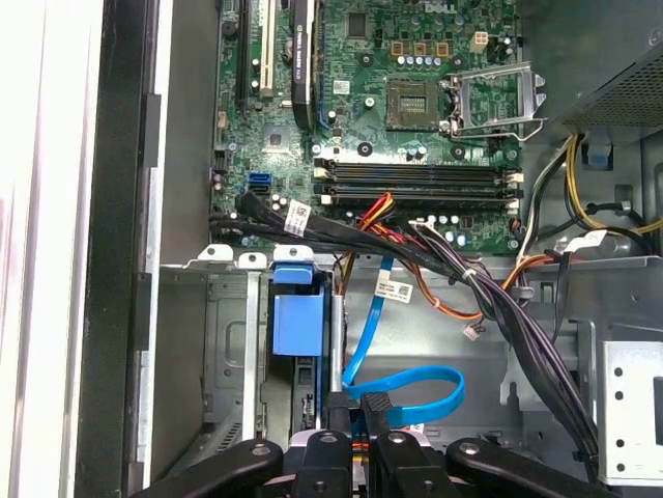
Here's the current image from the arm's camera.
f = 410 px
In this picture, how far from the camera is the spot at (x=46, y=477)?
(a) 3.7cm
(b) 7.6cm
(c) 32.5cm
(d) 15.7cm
(c) 32.5cm

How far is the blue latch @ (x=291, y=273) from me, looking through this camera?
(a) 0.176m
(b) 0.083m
(a) 0.176m

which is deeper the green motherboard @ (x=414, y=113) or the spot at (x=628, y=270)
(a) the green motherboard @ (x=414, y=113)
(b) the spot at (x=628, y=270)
(a) the green motherboard @ (x=414, y=113)

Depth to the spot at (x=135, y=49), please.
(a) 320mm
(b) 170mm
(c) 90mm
(b) 170mm

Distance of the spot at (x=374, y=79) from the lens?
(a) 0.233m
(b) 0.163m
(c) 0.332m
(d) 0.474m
(c) 0.332m

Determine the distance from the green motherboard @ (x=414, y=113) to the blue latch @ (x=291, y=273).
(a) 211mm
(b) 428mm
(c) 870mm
(a) 211mm

